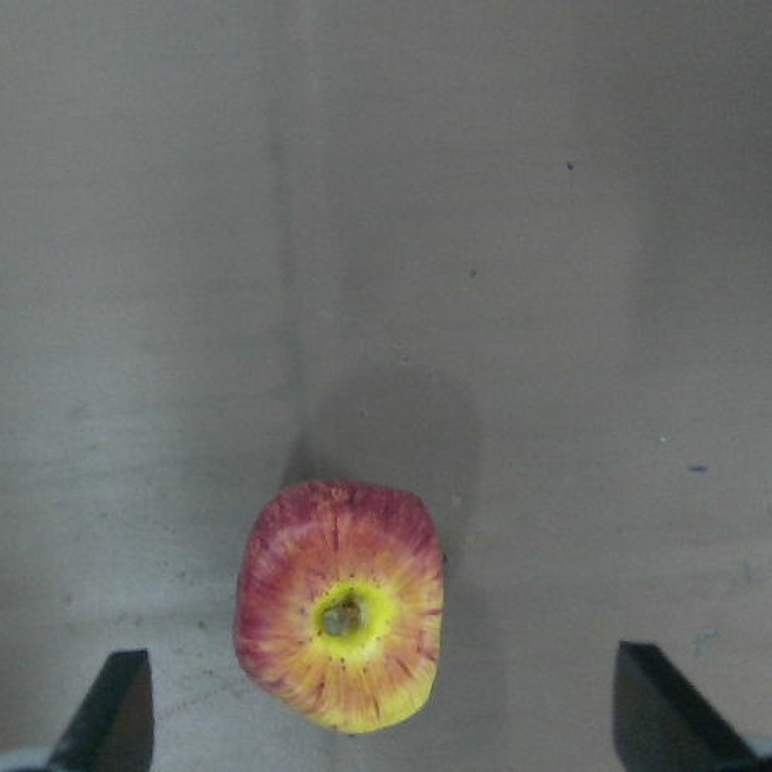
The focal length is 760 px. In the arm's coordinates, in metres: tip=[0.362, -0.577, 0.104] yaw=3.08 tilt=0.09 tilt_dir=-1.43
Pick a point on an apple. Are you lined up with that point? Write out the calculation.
Apple: at (339, 597)
Where the gripper would land: (371, 609)
Error right in the image ≈ -0.009 m
Error up in the image ≈ 0.002 m
Image right, in the arm's axes = (cos(yaw), sin(yaw)) = (cos(3.08), sin(3.08)) = (-0.998, 0.062)
Image up, in the arm's axes = (-sin(yaw), cos(yaw)) = (-0.062, -0.998)
Move = error right × image right + error up × image up = -0.009 × (-0.998, 0.062) + 0.002 × (-0.062, -0.998) = (0.009, -0.003) m
Target = tip + move = (0.362, -0.577) + (0.009, -0.003) = (0.371, -0.580) m
Length of the move = √(0.009² + (-0.003)²) = 0.009 m
Lined up (within 0.02 m)? 0.009 < 0.02, so yes
